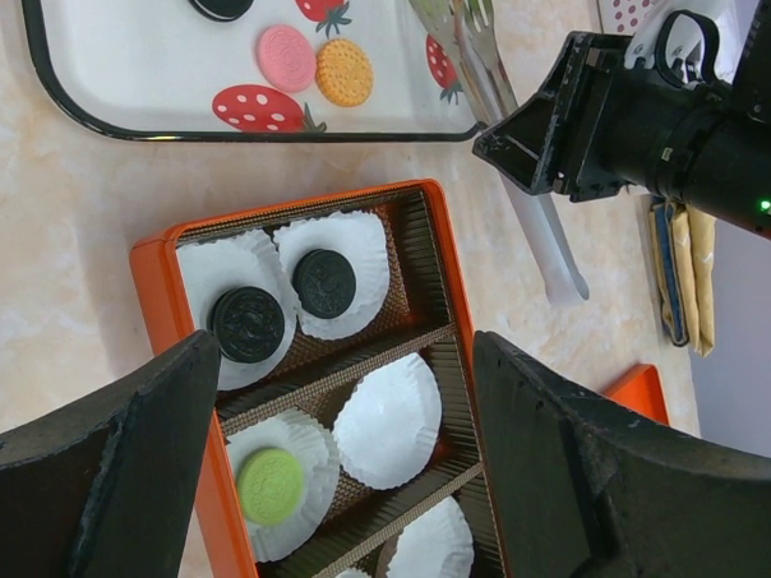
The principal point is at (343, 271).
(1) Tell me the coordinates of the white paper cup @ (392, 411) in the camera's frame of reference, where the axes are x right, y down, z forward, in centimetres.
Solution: 3.5, 10.1, 40.2
